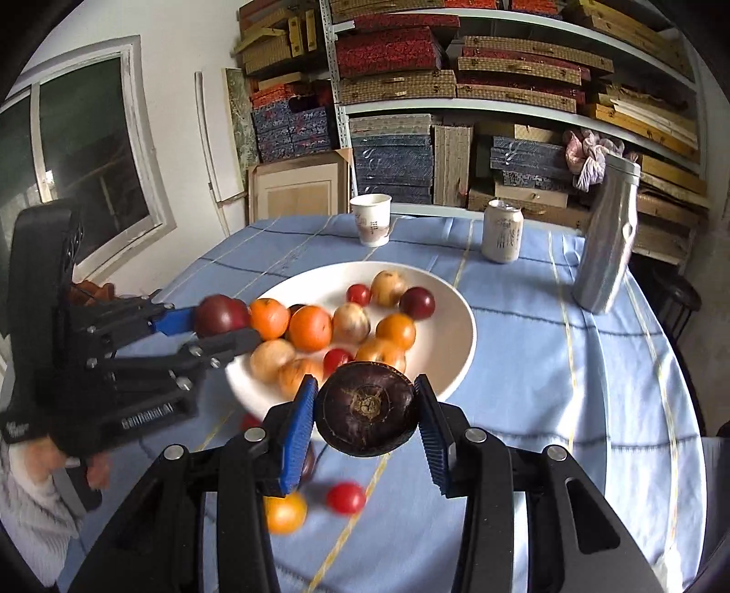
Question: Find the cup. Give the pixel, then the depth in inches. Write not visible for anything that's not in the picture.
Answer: column 372, row 218, 18.2 in

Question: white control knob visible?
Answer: No.

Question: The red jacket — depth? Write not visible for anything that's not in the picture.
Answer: not visible

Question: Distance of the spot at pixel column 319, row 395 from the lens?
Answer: 4.3 in.

